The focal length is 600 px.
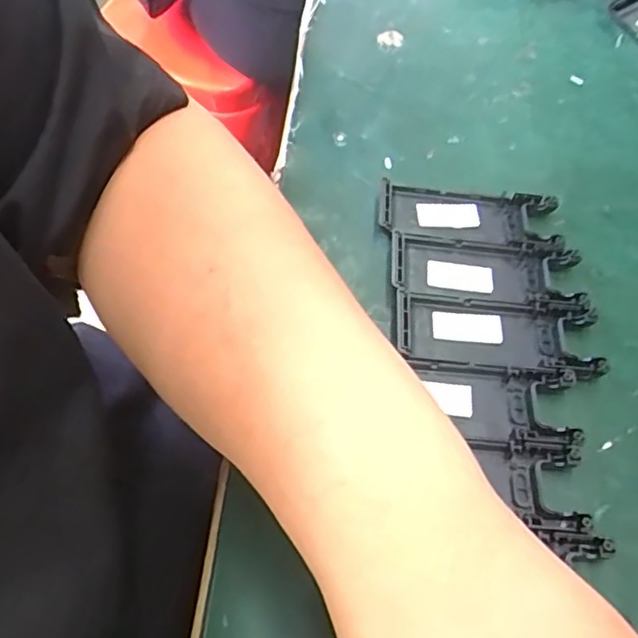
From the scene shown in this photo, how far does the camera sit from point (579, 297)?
0.312 meters

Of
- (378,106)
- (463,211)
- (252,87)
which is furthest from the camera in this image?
(252,87)

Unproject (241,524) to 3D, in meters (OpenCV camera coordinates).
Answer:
(-0.032, 0.084, 0.245)

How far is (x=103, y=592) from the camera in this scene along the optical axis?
28.9 centimetres

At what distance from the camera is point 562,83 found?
1.354 ft

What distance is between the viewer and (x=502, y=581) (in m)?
0.159

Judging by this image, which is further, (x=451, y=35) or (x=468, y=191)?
(x=451, y=35)

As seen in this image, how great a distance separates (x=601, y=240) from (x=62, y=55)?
289 millimetres

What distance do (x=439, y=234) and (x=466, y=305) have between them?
48 mm

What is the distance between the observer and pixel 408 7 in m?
0.457

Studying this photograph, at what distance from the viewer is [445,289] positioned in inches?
12.70

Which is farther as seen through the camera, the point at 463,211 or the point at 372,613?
the point at 463,211

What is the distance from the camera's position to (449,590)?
15.4 cm

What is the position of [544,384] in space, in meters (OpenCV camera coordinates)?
(0.108, 0.031, 0.287)

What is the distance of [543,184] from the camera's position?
364mm

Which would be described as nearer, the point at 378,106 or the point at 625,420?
the point at 625,420

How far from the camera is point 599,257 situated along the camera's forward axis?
33.4cm

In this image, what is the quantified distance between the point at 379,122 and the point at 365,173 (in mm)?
45

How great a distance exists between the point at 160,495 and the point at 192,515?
2.5 cm

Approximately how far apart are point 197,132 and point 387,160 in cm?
12.2

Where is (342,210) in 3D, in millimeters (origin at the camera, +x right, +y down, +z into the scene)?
(14, -64, 353)

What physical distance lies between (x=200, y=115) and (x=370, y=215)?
0.355 ft

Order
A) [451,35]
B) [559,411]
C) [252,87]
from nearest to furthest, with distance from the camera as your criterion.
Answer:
1. [559,411]
2. [451,35]
3. [252,87]
